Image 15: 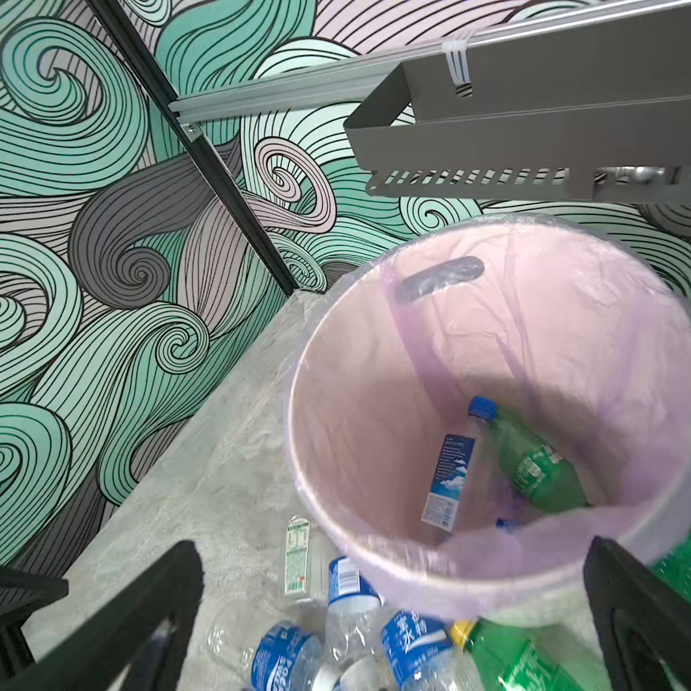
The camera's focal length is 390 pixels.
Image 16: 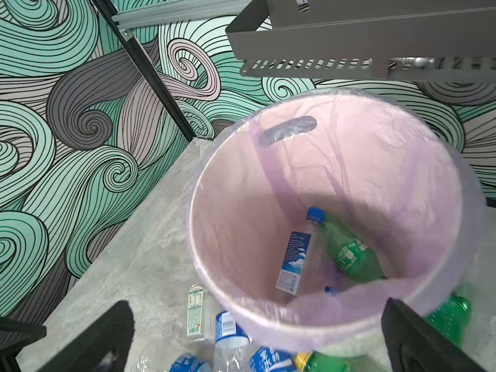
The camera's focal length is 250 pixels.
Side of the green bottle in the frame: right.
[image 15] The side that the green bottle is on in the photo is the right.
